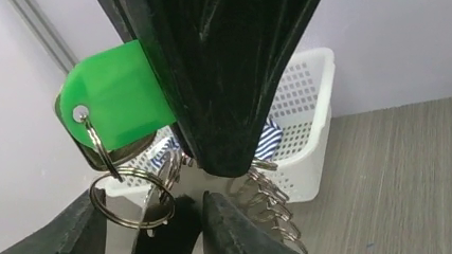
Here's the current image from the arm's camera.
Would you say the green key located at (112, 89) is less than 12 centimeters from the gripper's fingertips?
yes
